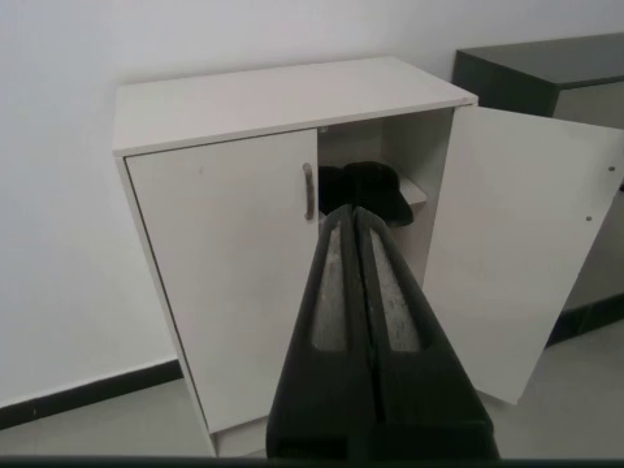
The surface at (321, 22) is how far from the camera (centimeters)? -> 67.2 cm
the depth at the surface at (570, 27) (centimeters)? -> 82.6 cm
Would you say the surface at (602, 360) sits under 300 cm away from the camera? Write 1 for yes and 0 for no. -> 1
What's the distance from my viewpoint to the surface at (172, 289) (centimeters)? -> 53.2 cm
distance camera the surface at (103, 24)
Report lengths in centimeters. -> 58.3 cm
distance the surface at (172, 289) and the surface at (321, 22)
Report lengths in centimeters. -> 46.1 cm
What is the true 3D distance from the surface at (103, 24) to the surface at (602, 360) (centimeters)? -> 123.7 cm
